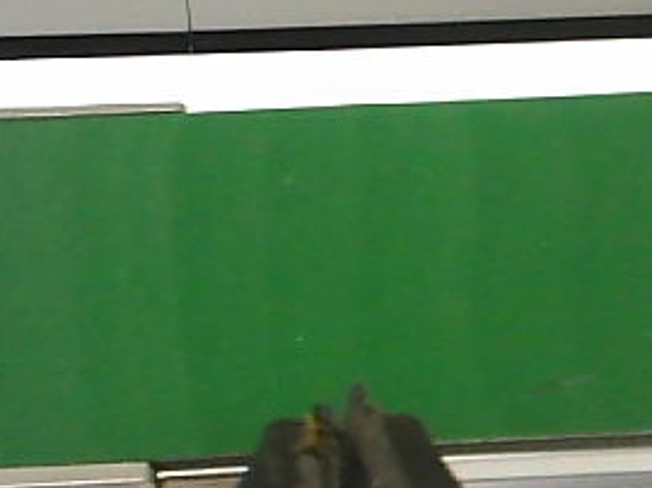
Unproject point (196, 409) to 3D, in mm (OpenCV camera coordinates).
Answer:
(-28, 36, 255)

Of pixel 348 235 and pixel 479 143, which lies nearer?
pixel 348 235

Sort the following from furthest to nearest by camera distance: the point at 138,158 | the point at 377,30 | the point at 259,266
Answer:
1. the point at 377,30
2. the point at 138,158
3. the point at 259,266

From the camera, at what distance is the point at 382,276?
293 millimetres

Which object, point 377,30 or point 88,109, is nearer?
point 88,109

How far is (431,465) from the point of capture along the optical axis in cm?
10.7

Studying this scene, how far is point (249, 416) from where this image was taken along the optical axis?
0.253 m

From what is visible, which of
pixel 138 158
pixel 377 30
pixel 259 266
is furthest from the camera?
pixel 377 30

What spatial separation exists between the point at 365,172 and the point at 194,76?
22.4 cm

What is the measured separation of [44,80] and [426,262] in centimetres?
29.3

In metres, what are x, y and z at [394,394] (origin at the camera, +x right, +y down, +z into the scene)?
(0.015, 0.033, 0.258)

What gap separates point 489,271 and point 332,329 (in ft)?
0.147

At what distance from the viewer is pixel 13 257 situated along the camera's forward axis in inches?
11.96

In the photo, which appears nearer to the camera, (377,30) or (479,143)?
(479,143)

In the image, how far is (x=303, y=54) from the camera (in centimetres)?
55.4

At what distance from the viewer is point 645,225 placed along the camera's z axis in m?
0.310

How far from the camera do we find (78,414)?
25.5 centimetres

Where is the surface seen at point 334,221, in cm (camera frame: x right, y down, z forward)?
(0.2, -0.6, 31.5)

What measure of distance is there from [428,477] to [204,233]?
212 mm

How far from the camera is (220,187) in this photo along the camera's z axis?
32.9 cm

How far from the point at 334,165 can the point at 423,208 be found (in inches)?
1.31

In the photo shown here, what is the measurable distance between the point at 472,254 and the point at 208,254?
0.220ft

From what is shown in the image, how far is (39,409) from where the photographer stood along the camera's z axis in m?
0.256
